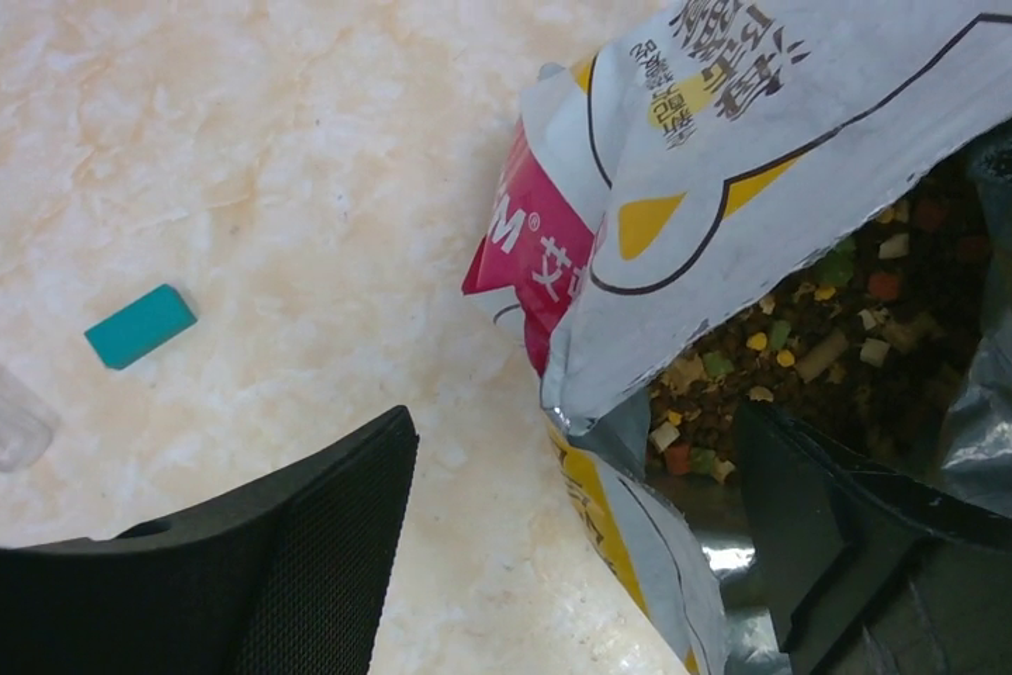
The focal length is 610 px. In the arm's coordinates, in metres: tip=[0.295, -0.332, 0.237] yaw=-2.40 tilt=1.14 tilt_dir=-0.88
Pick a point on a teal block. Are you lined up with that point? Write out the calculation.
Teal block: pixel (127, 336)
Where the gripper would land if it went straight down: (582, 416)
Error right in the image: about -0.239 m
Error up in the image: about 0.070 m
Image right, in the arm's axes = (cos(yaw), sin(yaw)) = (cos(-2.40), sin(-2.40)) = (-0.737, -0.675)
Image up, in the arm's axes = (-sin(yaw), cos(yaw)) = (0.675, -0.737)
Move = error right * image right + error up * image up = -0.239 * (-0.737, -0.675) + 0.070 * (0.675, -0.737) = (0.223, 0.110) m
Target = tip + move = (0.295, -0.332) + (0.223, 0.110) = (0.518, -0.222) m
Distance to move = sqrt(0.223^2 + 0.110^2) = 0.249 m
Lined up (within 0.02 m)? 0.249 >= 0.02, so no
